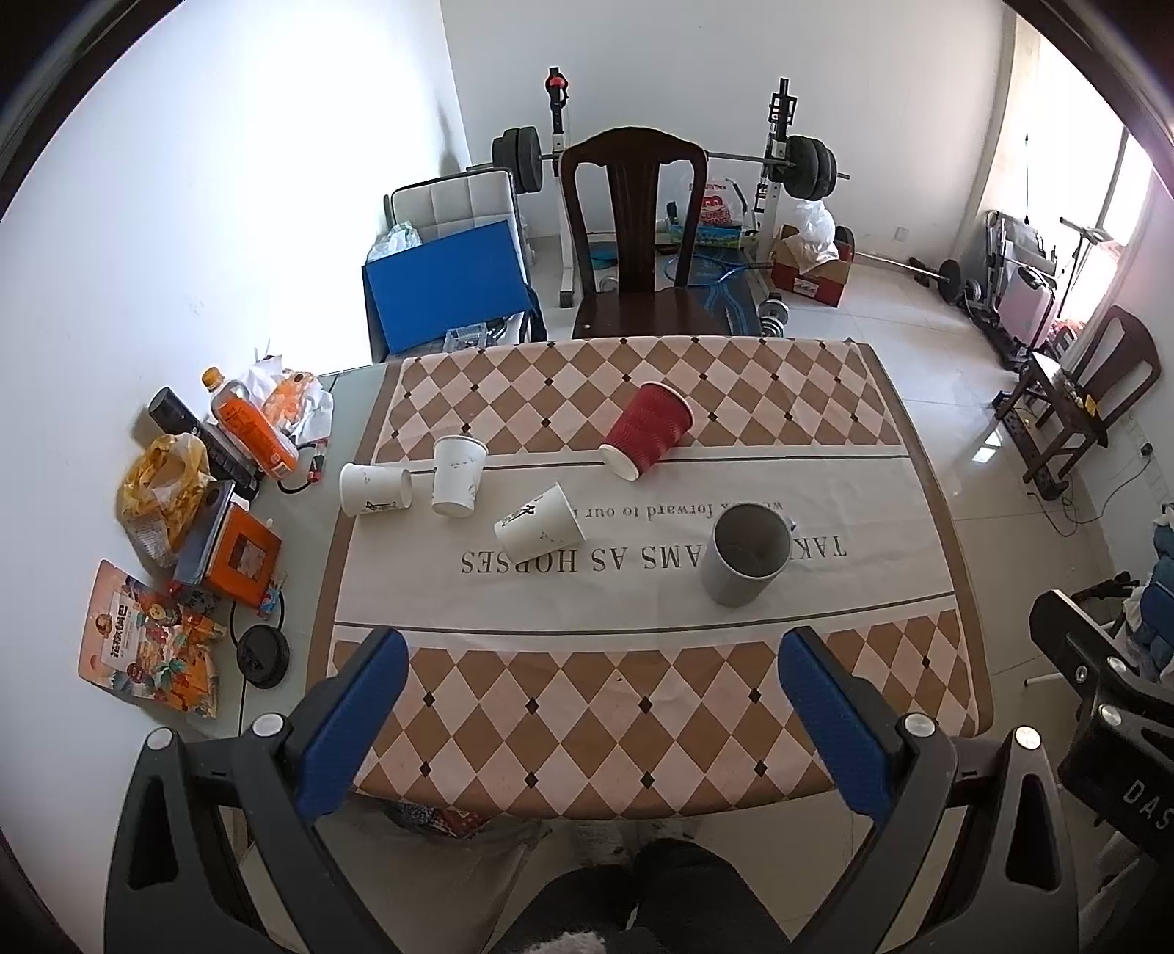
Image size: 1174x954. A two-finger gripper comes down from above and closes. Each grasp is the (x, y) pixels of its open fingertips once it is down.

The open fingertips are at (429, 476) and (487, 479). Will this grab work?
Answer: Yes

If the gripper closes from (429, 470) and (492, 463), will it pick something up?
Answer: Yes

